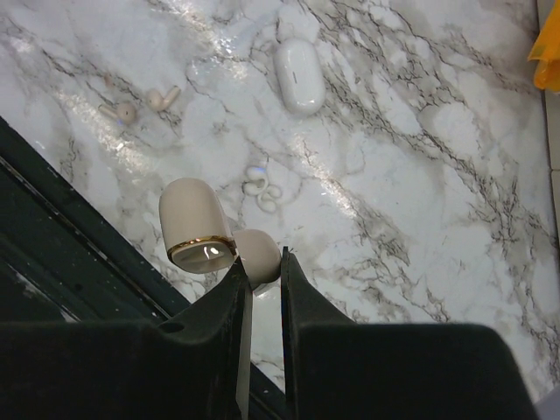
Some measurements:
depth from camera for point (213, 213)
Report lengths in cm. -> 12.5 centimetres
What is the distance between point (213, 229) and point (441, 316), measured point to point, in cm? -> 38.0 centimetres
Are the camera and point (213, 229) separated by more than 5.5 centimetres? Reply YES or NO. -> YES
Determine the additional camera distance of point (441, 316) over point (79, 197). Report lengths in cm. -> 8.7 centimetres
What's the distance from my viewpoint to point (286, 31), in cm? -> 31.5 centimetres
How far does the camera sit from point (437, 295), in cm? -> 40.3 centimetres
I want to know how far point (337, 215) is from the camera. Report lengths in cm. -> 36.2 centimetres
What's the distance between point (437, 295) and point (337, 215), in cm? -> 16.2 centimetres
